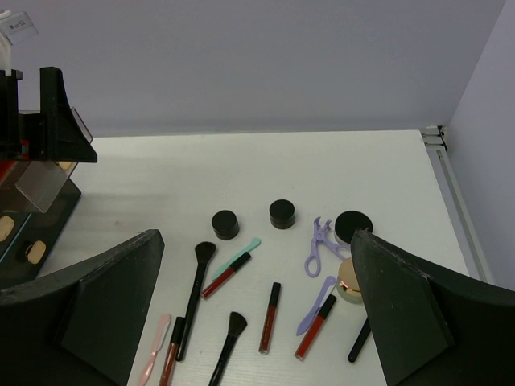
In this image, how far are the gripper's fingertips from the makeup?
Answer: 35.8 cm
